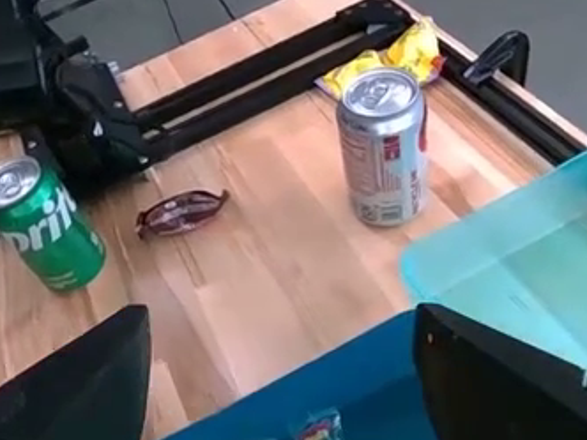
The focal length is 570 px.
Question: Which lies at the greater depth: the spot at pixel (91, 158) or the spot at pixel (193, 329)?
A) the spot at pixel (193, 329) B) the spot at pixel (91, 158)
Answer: B

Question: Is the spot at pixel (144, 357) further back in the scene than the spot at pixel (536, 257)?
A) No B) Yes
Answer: A

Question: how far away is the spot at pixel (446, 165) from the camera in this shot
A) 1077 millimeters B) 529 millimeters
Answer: B

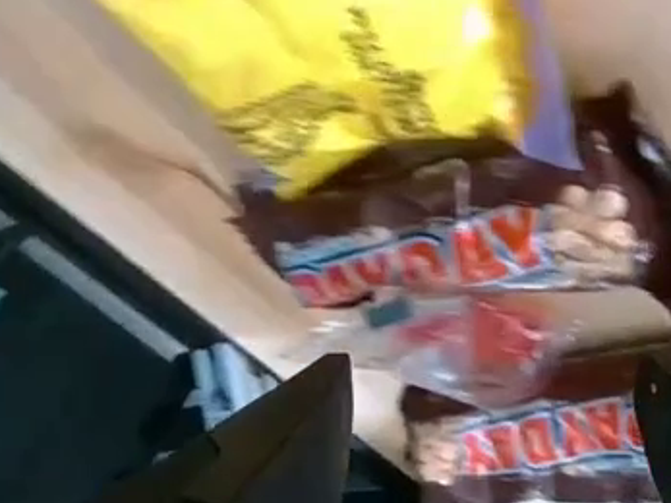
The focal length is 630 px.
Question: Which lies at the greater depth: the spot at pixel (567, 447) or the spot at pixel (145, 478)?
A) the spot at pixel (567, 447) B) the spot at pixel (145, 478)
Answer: A

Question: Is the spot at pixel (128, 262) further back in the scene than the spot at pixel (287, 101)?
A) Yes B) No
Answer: A

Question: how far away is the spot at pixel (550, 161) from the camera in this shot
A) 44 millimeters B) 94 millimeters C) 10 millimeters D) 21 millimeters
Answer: B

